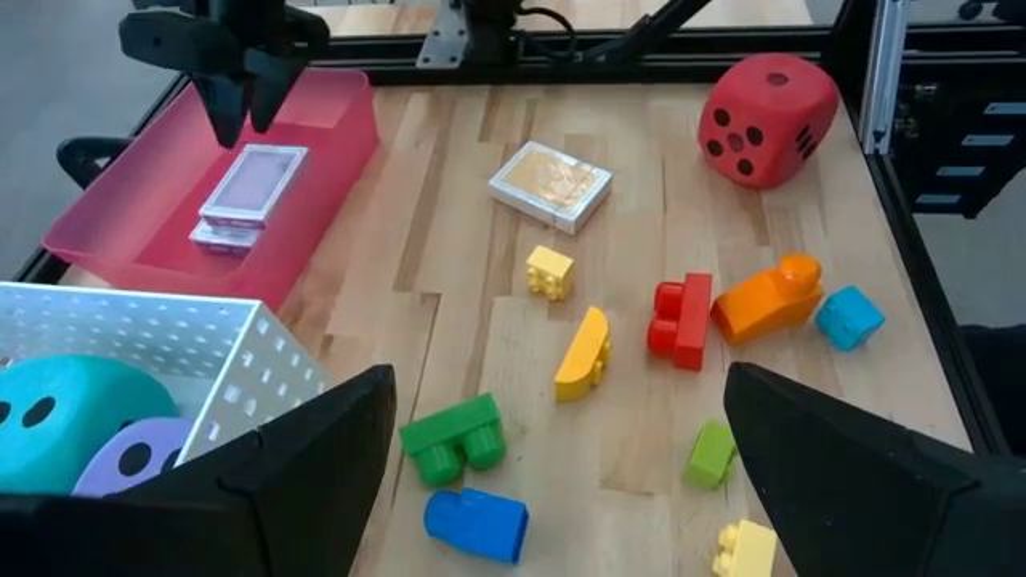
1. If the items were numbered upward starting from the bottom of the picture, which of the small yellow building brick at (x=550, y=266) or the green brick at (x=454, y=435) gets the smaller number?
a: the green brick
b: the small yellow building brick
a
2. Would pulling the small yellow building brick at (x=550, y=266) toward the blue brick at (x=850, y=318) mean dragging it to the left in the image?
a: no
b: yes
a
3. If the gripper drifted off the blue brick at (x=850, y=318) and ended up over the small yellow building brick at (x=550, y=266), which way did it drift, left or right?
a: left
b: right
a
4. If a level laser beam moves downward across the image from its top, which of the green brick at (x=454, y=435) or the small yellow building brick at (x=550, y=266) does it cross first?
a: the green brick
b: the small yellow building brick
b
